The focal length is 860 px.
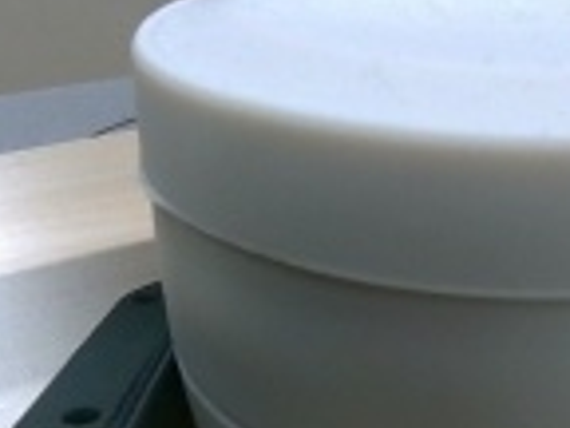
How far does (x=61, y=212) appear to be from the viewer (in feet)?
1.219

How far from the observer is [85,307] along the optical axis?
0.302 metres

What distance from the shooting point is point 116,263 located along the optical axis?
329 mm

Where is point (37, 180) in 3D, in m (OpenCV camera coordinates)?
(-0.110, -0.014, 0.405)

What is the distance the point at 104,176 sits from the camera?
40.6 centimetres

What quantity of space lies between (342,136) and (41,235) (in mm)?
319

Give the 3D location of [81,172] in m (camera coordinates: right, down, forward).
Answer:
(-0.092, -0.018, 0.410)

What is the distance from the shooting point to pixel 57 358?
0.273 metres

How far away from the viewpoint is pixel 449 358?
51mm

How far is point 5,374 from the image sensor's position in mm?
267

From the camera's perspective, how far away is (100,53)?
1388 millimetres

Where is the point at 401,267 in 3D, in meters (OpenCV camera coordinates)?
(0.007, 0.003, 0.049)

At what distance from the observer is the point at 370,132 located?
0.157ft
